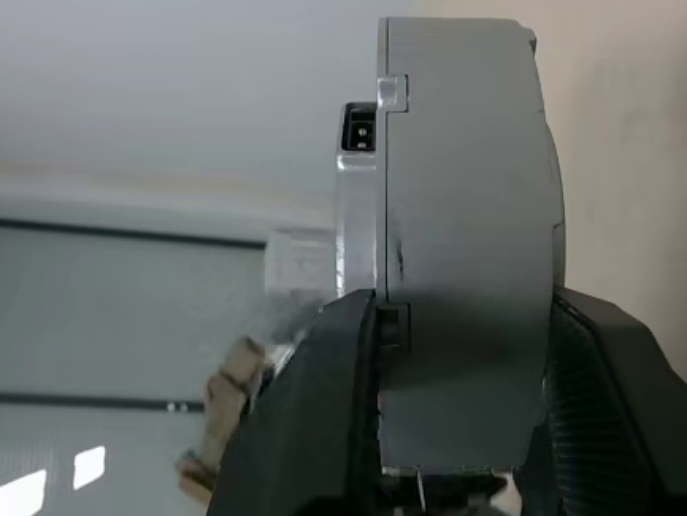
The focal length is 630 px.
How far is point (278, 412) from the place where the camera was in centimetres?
7.0

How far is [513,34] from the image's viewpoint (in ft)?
0.35

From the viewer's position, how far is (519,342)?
91 mm

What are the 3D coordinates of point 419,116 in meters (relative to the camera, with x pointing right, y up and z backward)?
(0.012, 0.022, -0.097)

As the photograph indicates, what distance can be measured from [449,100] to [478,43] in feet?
0.05

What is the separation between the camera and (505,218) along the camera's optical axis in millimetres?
90

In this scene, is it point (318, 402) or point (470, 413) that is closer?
point (318, 402)

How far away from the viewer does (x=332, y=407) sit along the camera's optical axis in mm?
67

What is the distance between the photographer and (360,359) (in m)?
0.07

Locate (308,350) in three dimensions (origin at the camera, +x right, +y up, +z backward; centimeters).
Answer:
(-0.4, -1.1, -7.6)

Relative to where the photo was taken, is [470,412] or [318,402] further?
[470,412]

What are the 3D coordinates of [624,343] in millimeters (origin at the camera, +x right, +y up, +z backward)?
(34, -10, -73)

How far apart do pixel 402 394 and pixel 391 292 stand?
1.7 cm

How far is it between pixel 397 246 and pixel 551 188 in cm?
2.5

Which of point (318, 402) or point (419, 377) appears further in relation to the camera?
point (419, 377)

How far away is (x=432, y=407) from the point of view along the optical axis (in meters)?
0.10

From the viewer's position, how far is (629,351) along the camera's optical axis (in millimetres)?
72

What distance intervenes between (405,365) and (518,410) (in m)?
0.02

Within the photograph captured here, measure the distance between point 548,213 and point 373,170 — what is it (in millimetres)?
29

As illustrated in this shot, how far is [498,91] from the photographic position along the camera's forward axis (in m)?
0.10
